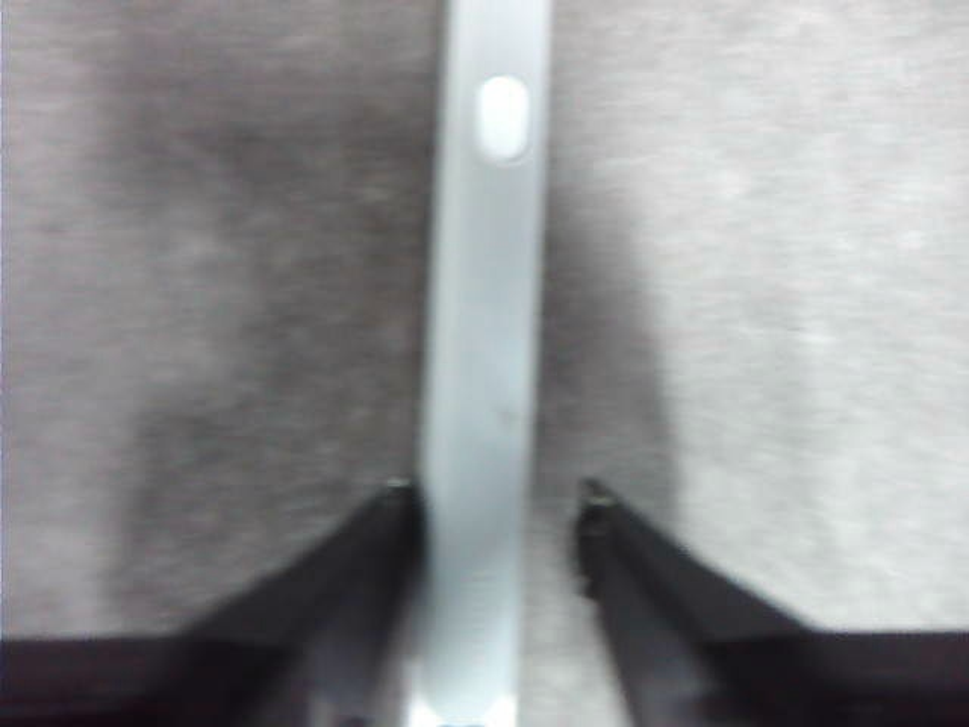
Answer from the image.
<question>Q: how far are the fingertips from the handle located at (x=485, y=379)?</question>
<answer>About 29 mm</answer>
